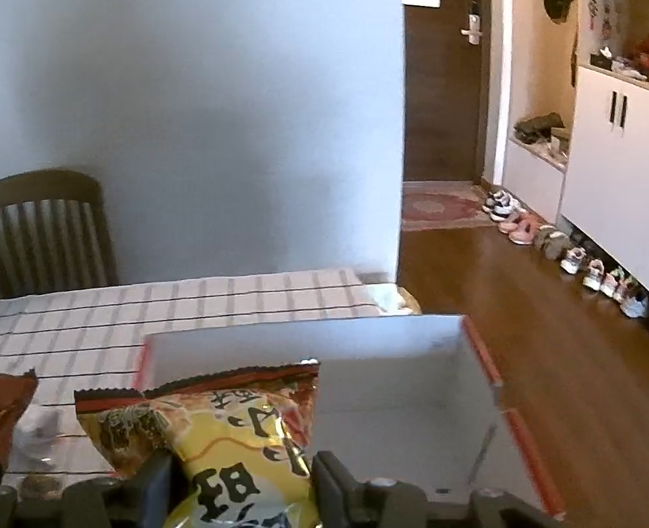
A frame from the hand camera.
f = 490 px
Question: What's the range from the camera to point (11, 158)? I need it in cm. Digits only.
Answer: 113.3

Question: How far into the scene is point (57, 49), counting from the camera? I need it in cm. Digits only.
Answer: 103.3

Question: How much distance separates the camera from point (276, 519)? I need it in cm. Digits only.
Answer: 11.7

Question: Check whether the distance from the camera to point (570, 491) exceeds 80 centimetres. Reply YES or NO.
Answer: YES

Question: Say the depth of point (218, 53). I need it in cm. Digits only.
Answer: 113.0

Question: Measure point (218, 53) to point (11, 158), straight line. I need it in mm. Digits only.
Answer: 629

